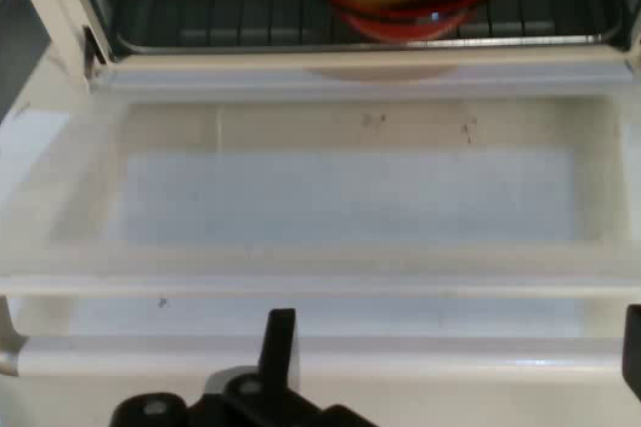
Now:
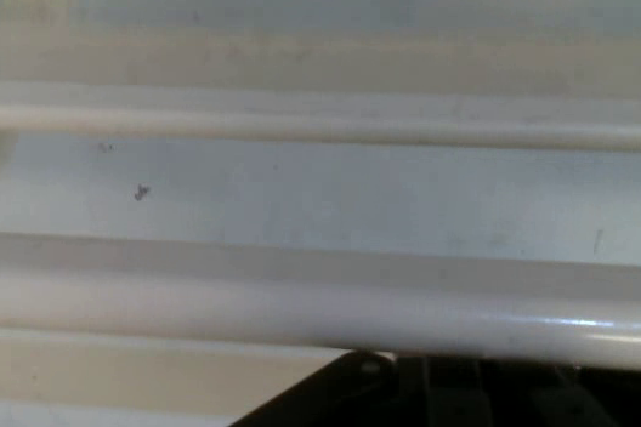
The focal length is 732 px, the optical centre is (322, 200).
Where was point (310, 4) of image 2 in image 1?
[267, 185]
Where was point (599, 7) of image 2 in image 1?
[440, 185]
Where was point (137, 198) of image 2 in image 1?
[161, 308]
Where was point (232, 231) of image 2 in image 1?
[221, 326]
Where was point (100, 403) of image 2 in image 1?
out of view
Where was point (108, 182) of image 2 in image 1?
[142, 299]
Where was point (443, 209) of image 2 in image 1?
[351, 307]
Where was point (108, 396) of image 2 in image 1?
out of view
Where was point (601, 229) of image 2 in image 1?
[444, 315]
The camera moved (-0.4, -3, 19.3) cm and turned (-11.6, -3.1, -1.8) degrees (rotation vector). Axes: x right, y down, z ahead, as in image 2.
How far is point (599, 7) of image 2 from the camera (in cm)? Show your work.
Match in image 1: (440, 185)
Lens distortion: small
With the camera's turn undone = (440, 185) rotated by (11.6, 3.1, 1.8) degrees = (487, 38)
Parallax in x = 487 - 599 = -112 px
Pixels from centre = 487 - 322 = 165 px
Depth = (focal length * move right - pixels from centre * move ahead) / parallax = (732 * (-0.4) - 165 * 19.3) / (-112) = (-292.8 - 3184.5) / (-112) = -3477.3 / (-112) = 31.0 cm
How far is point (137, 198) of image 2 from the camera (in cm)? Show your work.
Match in image 1: (161, 308)
Lens distortion: small
With the camera's turn undone = (161, 308) rotated by (11.6, 3.1, 1.8) degrees = (202, 154)
Parallax in x = 202 - 137 = 65 px
Pixels from centre = 202 - 322 = -120 px
Depth = (focal length * move right - pixels from centre * move ahead) / parallax = (732 * (-0.4) - (-120) * 19.3) / 65 = (-292.8 - (-2316)) / 65 = 2023.2 / 65 = 31.1 cm
